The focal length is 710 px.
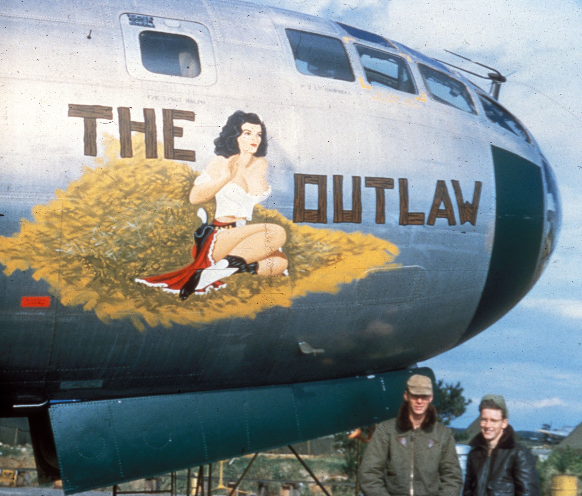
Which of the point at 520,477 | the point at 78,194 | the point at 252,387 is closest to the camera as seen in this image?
the point at 520,477

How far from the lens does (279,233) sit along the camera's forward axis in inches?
283

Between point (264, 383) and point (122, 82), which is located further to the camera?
point (264, 383)

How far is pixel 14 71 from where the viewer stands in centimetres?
649

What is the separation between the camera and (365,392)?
8.44 meters

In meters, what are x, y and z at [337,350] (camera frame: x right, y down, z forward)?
(0.52, 1.15, 7.98)

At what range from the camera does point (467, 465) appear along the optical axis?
225 inches

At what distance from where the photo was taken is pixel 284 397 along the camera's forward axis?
7.93 metres

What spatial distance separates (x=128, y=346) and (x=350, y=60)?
12.9 ft

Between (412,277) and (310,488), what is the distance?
26.3 m

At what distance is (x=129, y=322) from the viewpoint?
6.88m

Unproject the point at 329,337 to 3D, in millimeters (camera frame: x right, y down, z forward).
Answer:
(419, 984, 7801)

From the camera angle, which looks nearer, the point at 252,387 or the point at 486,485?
the point at 486,485

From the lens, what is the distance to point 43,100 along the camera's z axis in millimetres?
6480

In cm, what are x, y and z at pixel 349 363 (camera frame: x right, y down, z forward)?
(68, 133, 826)

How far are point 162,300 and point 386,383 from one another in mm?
3164

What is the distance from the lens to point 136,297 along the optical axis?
22.4 feet

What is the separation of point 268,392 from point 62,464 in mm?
2259

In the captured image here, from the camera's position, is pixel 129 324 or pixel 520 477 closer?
pixel 520 477

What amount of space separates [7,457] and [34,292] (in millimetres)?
35048

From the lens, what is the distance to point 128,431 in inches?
280

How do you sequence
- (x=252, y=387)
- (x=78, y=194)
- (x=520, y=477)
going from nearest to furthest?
(x=520, y=477), (x=78, y=194), (x=252, y=387)

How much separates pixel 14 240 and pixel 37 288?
0.49 meters
